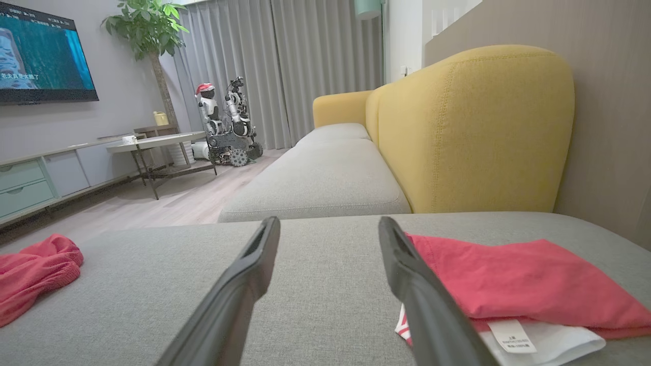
3D distance between the low table near (x=153, y=145) and the spot at pixel (x=398, y=26) (m) = 2.34
the spot at pixel (x=532, y=51) → the spot at pixel (x=213, y=200) length (m) = 1.89
the spot at pixel (x=398, y=26) range from camera (m) = 2.23
the low table near (x=153, y=145) z distance from camera (m) = 1.97
less depth (the spot at pixel (x=365, y=107) vs the spot at pixel (x=275, y=146)) = spot at pixel (x=365, y=107)
distance from camera to the spot at pixel (x=200, y=48) (m) = 3.45
the spot at pixel (x=203, y=287) depth (m) = 0.33
more remote of the spot at pixel (x=213, y=200) and the spot at pixel (x=532, y=51) = spot at pixel (x=213, y=200)
